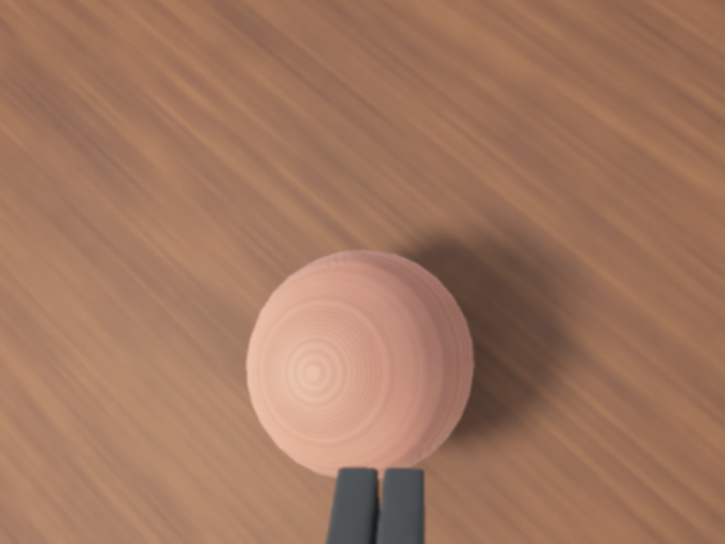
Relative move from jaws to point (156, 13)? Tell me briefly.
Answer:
It's 10.6 cm to the left, 0.8 cm up and 22.5 cm forward.
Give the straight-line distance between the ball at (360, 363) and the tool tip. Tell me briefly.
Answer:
I'd put it at 8.7 cm.
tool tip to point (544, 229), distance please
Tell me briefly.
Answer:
My estimate: 15.2 cm.
